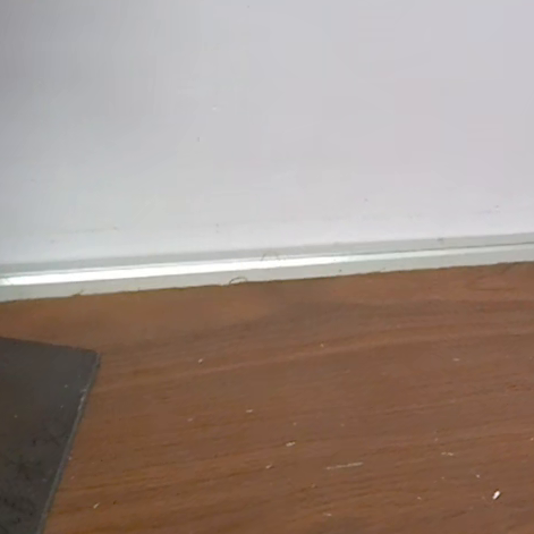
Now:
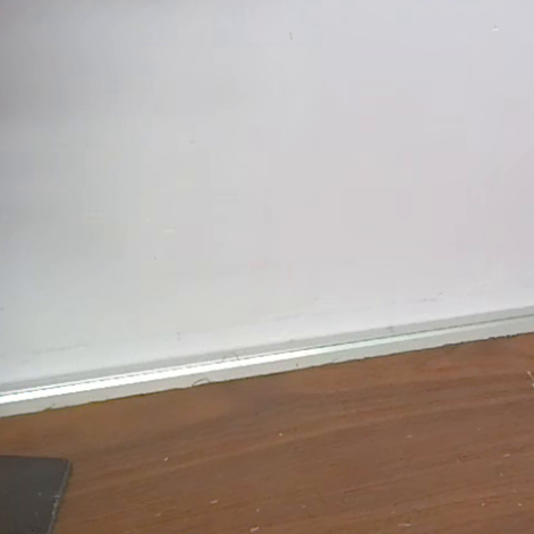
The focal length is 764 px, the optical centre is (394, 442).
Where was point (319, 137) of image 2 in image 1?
[387, 18]
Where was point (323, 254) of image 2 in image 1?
[379, 153]
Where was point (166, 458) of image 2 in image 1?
[199, 360]
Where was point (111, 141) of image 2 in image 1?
[160, 0]
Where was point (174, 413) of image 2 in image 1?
[209, 312]
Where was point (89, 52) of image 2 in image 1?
out of view
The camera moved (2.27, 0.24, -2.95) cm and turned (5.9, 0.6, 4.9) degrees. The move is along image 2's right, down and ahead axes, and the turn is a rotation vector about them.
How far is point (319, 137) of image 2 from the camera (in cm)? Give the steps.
Match in image 1: (387, 18)
Lens distortion: small, but non-square pixels can throw off triangulation
Depth ≈ 50.1 cm
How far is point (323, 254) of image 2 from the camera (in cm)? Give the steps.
Match in image 1: (379, 153)
Lens distortion: small, but non-square pixels can throw off triangulation
Depth ≈ 55.7 cm
